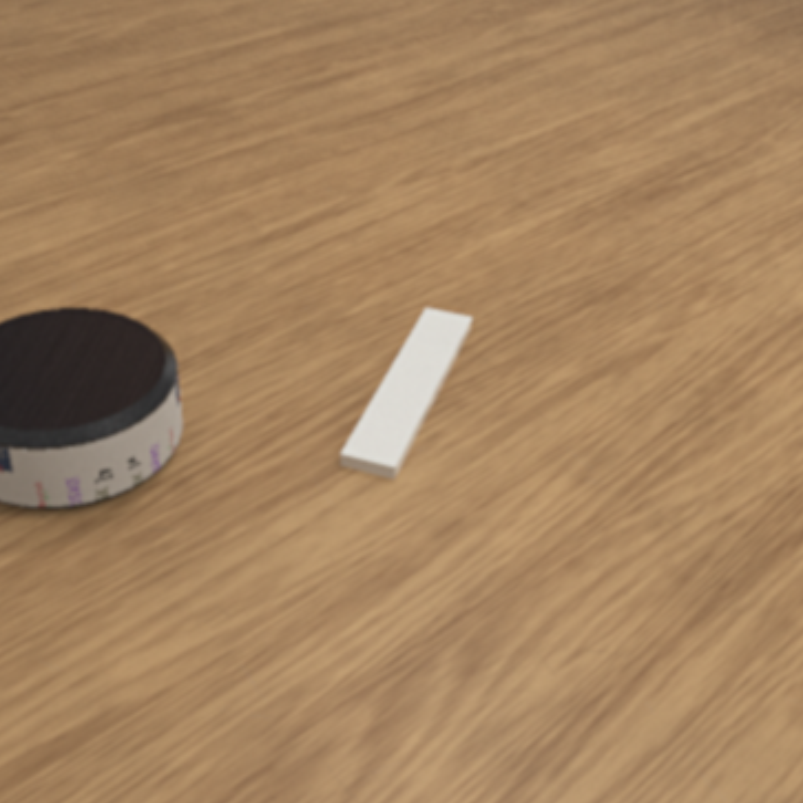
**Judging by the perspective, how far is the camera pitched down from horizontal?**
about 36°

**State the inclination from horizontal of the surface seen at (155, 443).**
about 90°

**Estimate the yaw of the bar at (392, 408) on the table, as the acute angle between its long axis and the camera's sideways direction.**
about 72°

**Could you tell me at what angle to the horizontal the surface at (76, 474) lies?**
about 90°

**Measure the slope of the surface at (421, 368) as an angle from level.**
about 0°

